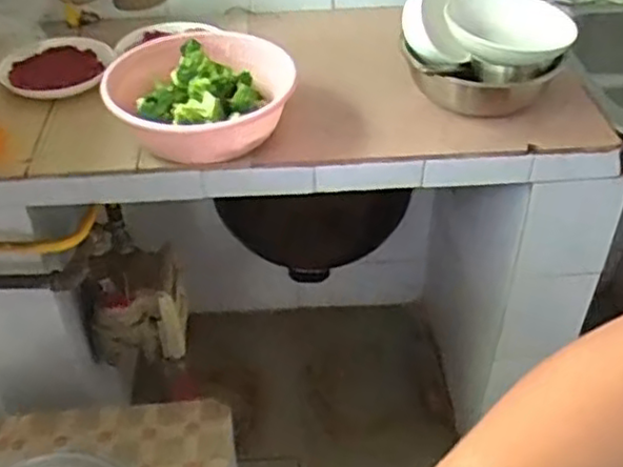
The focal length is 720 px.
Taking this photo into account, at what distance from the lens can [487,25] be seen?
3.383 ft

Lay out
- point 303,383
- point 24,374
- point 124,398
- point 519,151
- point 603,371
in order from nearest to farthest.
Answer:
point 603,371
point 519,151
point 24,374
point 124,398
point 303,383

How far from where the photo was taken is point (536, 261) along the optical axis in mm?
1099

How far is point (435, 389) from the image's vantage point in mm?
1482

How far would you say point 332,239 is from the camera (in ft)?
5.141

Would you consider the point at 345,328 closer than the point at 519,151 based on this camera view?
No

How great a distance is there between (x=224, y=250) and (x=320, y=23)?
0.607 meters

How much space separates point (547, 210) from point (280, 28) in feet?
1.650

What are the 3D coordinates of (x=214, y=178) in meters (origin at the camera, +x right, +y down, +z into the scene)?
(-0.128, -0.073, 0.943)

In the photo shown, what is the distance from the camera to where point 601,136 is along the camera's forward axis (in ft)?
3.103

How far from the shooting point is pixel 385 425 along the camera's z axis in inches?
59.10

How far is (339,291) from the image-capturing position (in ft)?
5.533

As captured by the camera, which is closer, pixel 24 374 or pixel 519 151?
pixel 519 151

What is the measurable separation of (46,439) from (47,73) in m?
0.535

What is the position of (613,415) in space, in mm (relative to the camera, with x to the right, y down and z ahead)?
(163, 98, 398)

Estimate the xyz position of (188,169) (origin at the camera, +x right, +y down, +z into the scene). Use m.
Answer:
(-0.159, -0.083, 0.932)

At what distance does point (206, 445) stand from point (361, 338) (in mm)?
702

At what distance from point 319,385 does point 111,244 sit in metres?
0.618

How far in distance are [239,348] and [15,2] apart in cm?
92.6

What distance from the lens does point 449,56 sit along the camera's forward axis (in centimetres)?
99.4

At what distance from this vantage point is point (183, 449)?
102.5 cm

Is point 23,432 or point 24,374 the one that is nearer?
point 23,432

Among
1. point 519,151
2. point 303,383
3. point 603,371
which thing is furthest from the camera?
point 303,383
